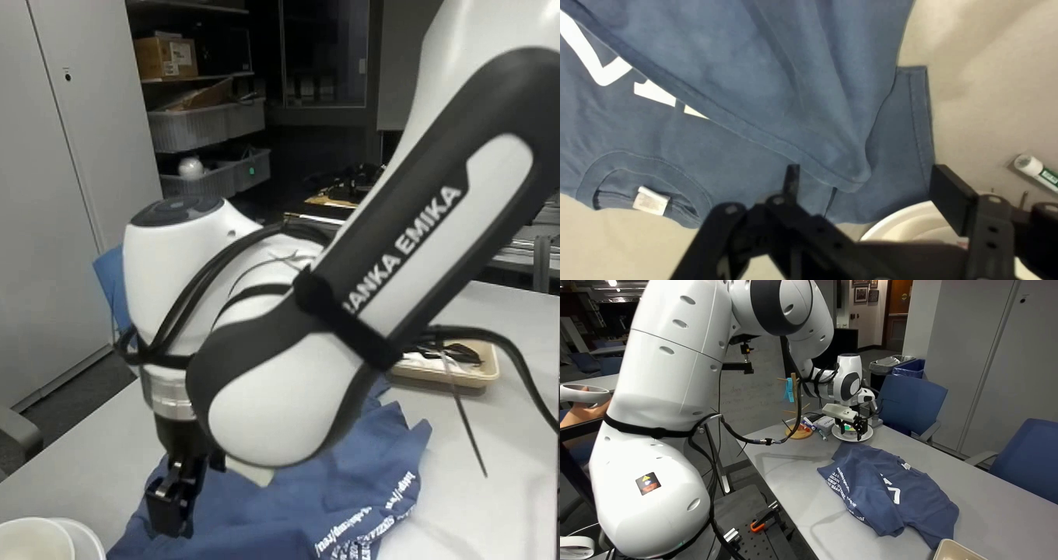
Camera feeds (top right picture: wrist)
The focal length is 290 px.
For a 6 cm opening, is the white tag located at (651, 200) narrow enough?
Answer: yes
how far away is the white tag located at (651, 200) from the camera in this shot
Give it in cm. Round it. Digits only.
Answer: 34
